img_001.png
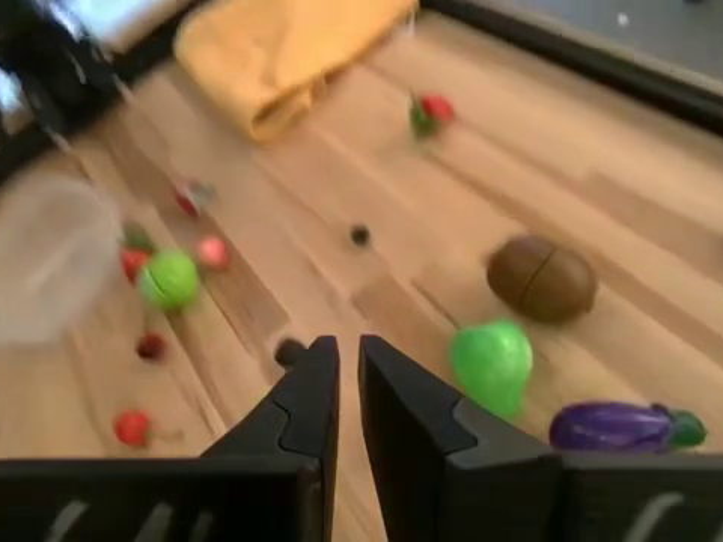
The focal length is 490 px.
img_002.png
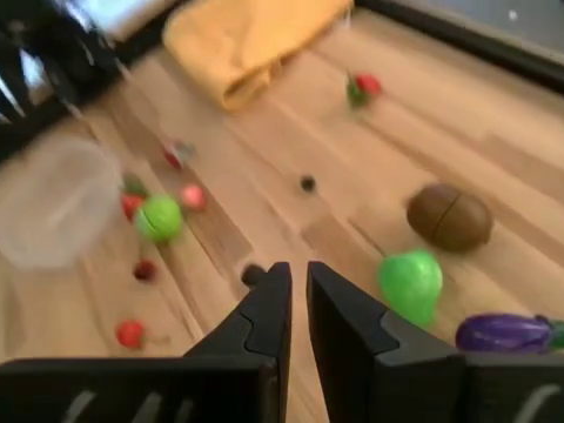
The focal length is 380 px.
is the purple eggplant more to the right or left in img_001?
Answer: Right
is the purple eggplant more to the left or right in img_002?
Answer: Right
